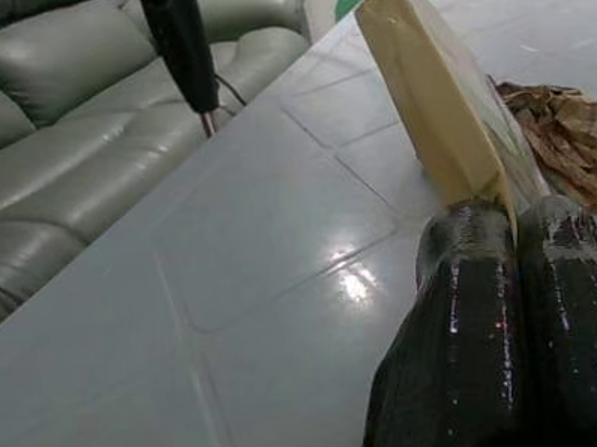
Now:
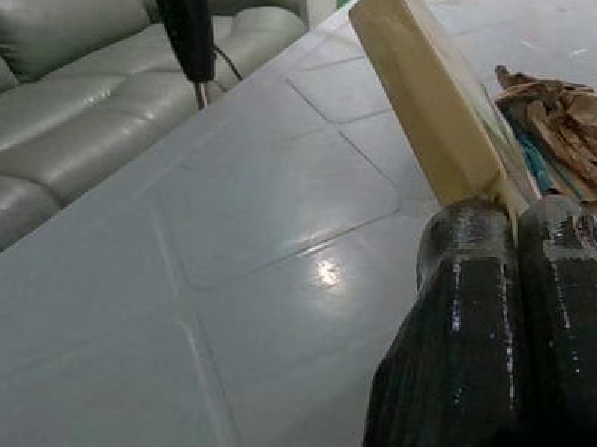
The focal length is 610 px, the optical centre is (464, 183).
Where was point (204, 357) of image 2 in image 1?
[211, 401]
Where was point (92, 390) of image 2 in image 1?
[104, 444]
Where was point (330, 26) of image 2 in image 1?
[325, 46]
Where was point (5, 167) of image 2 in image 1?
[28, 213]
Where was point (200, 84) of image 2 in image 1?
[205, 114]
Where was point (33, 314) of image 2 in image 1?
[46, 371]
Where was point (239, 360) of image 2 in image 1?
[244, 401]
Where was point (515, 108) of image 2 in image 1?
hidden
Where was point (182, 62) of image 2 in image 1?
[185, 94]
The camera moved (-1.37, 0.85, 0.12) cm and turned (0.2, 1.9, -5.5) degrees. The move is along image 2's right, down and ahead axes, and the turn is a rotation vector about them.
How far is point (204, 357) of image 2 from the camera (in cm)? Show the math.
Same point in image 1: (211, 401)
Lens distortion: small
Corrected for the turn = (211, 401) rotated by (-0.2, -1.9, 5.5) degrees = (166, 380)
Parallax in x = 166 - 204 = -38 px
Pixels from centre = 166 - 464 = -298 px
Depth = (focal length * move right - pixels from centre * move ahead) / parallax = (610 * (-1.37) - (-298) * 0.12) / (-38) = (-835.7 - (-35.76)) / (-38) = -799.94 / (-38) = 21.1 cm
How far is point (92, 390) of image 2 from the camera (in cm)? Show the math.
Same point in image 1: (104, 444)
Lens distortion: small
Corrected for the turn = (104, 444) rotated by (-0.2, -1.9, 5.5) degrees = (51, 415)
Parallax in x = 51 - 92 = -41 px
Pixels from centre = 51 - 464 = -413 px
Depth = (focal length * move right - pixels from centre * move ahead) / parallax = (610 * (-1.37) - (-413) * 0.12) / (-41) = (-835.7 - (-49.56)) / (-41) = -786.14 / (-41) = 19.2 cm
